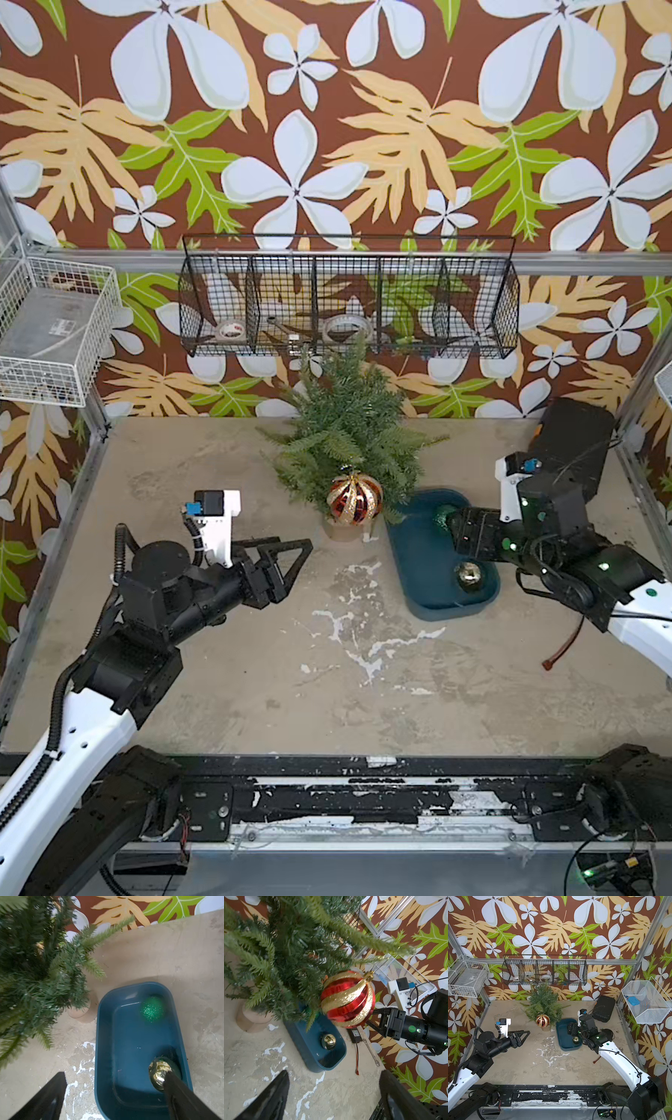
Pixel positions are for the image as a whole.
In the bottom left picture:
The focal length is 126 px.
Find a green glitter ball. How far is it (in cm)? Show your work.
Position in the image: (152, 1009)
Endpoints: (143, 1016), (162, 1001)
Size in pixels = sqrt((162 - 143)^2 + (1016 - 1001)^2) = 24 px
Real size: about 5.4 cm
Depth = focal length * real size / size in pixels = 126 * 5.4 / 24 = 28.4 cm
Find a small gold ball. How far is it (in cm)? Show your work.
Position in the image: (158, 1071)
Endpoints: (151, 1081), (174, 1062)
Size in pixels = sqrt((174 - 151)^2 + (1081 - 1062)^2) = 30 px
Real size: about 5.3 cm
Depth = focal length * real size / size in pixels = 126 * 5.3 / 30 = 22.3 cm
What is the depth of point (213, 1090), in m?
0.227
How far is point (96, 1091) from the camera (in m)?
0.232
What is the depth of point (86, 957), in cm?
18.2
